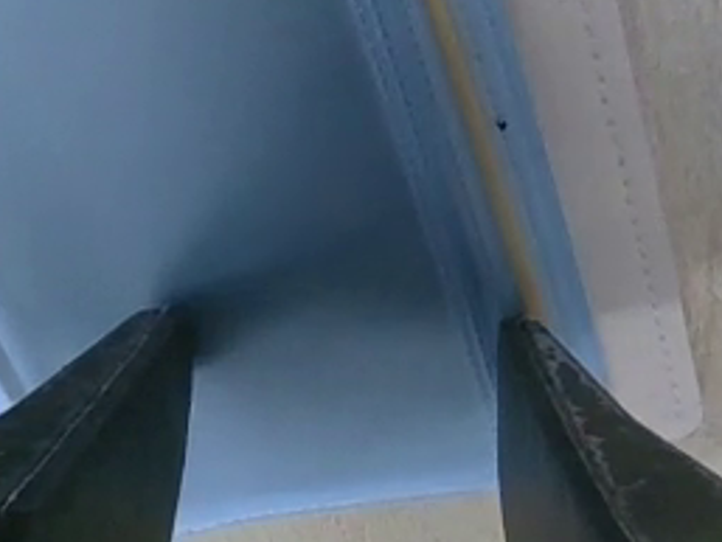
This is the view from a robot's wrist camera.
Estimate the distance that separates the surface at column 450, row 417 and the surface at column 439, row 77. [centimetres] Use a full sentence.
Between the surface at column 450, row 417 and the surface at column 439, row 77, the distance is 5.3 cm.
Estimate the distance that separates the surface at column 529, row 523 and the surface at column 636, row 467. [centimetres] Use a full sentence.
Between the surface at column 529, row 523 and the surface at column 636, row 467, the distance is 1.7 cm.
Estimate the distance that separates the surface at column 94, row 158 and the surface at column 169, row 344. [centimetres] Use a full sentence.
Between the surface at column 94, row 158 and the surface at column 169, row 344, the distance is 2.7 cm.
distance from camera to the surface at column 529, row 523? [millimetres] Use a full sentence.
Along the camera's viewing axis, the surface at column 529, row 523 is 110 mm out.
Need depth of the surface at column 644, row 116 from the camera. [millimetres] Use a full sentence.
The surface at column 644, row 116 has a depth from the camera of 141 mm.
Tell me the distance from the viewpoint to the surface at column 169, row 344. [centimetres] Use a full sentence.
The range from the camera to the surface at column 169, row 344 is 13.5 cm.
